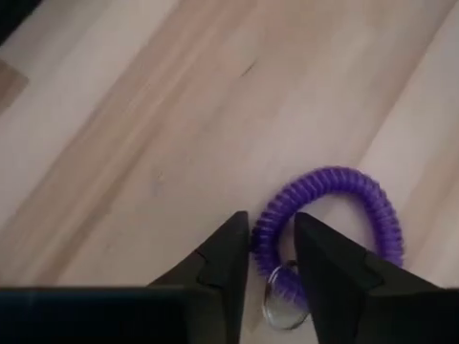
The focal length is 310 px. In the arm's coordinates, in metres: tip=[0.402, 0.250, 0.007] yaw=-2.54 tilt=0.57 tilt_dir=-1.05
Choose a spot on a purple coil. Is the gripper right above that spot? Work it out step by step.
Purple coil: at (325, 181)
Where the gripper would land: (273, 228)
Gap right in the picture ~ 0.018 m
Gap up in the picture ~ 0.016 m
Picture right, in the arm's axes = (cos(yaw), sin(yaw)) = (cos(-2.54), sin(-2.54)) = (-0.824, -0.566)
Picture up, in the arm's axes = (-sin(yaw), cos(yaw)) = (0.566, -0.824)
Move = gap right * picture right + gap up * picture up = 0.018 * (-0.824, -0.566) + 0.016 * (0.566, -0.824) = (-0.006, -0.023) m
New position = tip + move = (0.402, 0.250) + (-0.006, -0.023) = (0.396, 0.227) m
Distance to move = sqrt((-0.006)**2 + (-0.023)**2) = 0.024 m
Lined up (within 0.02 m)? 0.024 >= 0.02, so no
